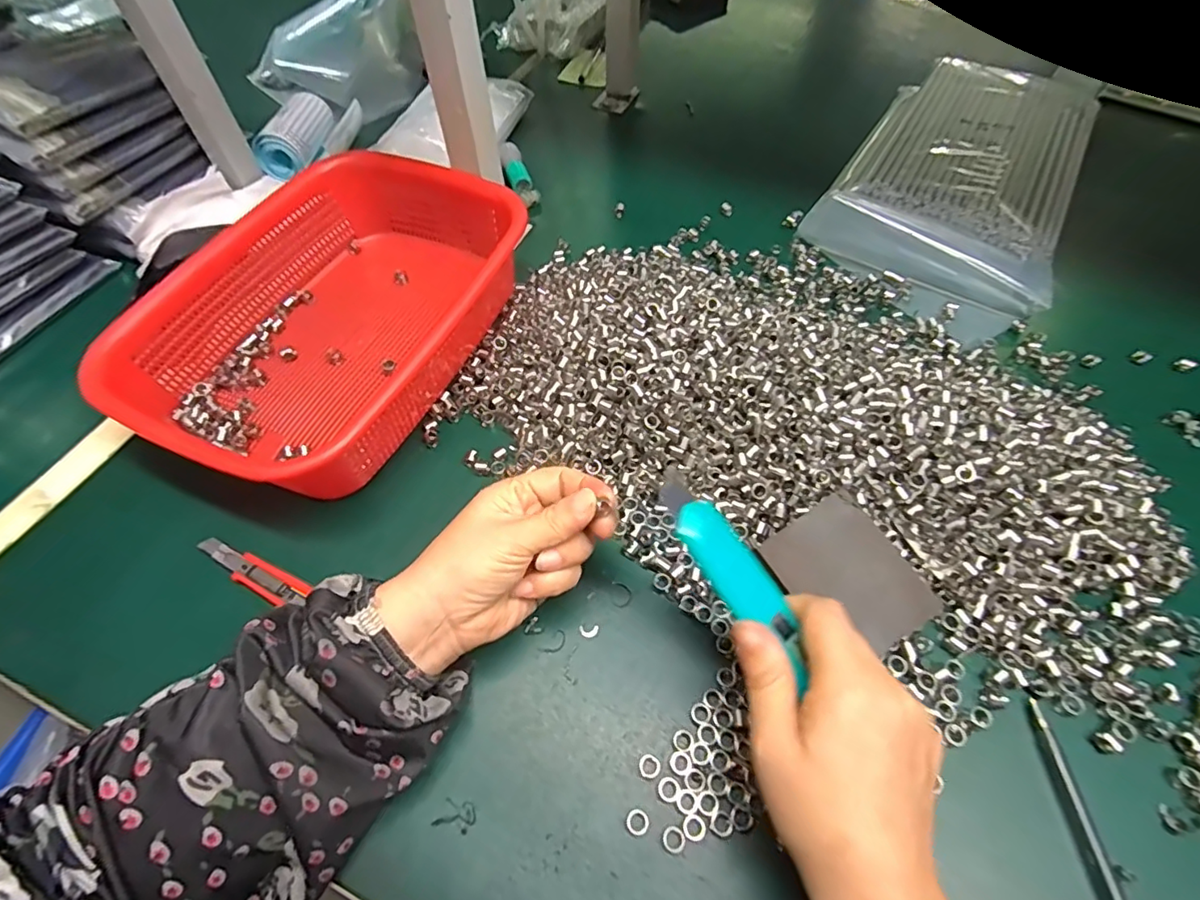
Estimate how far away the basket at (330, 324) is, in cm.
41.3
